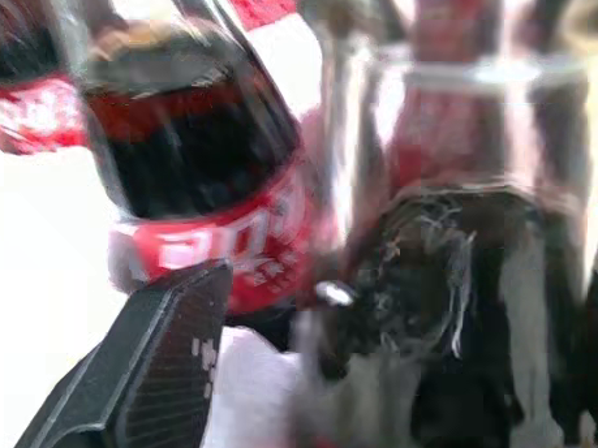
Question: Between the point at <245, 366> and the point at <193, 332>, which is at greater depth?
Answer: Of the point at <245, 366> and the point at <193, 332>, the more remote from the camera is the point at <245, 366>.

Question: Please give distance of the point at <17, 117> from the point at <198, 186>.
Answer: From the point at <17, 117> to the point at <198, 186> it is 9.6 cm.

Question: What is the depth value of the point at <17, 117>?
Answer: The camera is separated from the point at <17, 117> by 17.3 cm.

